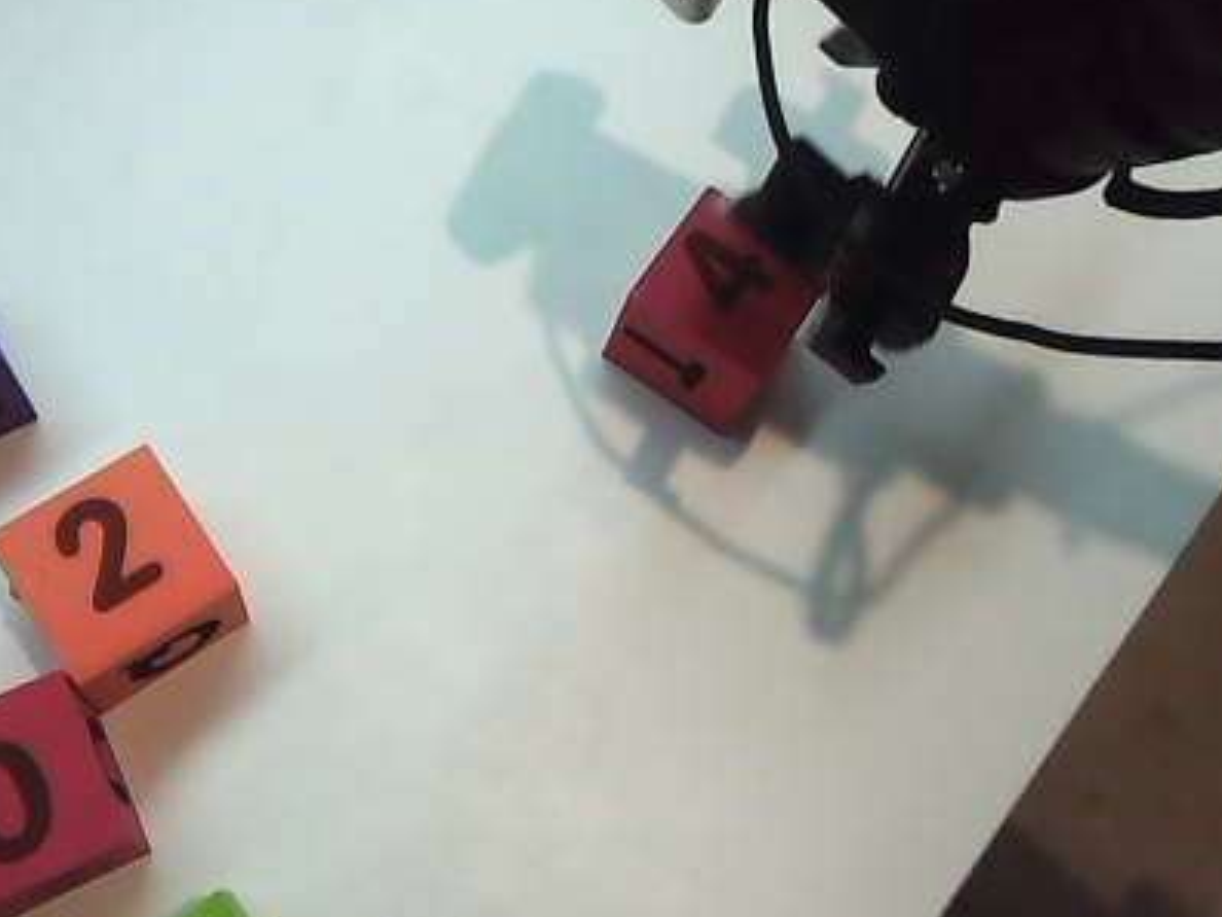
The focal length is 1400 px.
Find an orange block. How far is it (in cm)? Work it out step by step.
Position in the image: (112, 563)
Opposite edges: (65, 490), (174, 665)
Apparent size = √((174 - 65)² + (665 - 490)²) = 206 px
Real size ≈ 6.1 cm
Distance = focal length · real size / apparent size = 1400 · 6.1 / 206 = 41.5 cm
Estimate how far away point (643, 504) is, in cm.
47.3
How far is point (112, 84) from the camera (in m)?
0.50
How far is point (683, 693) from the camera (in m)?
0.45
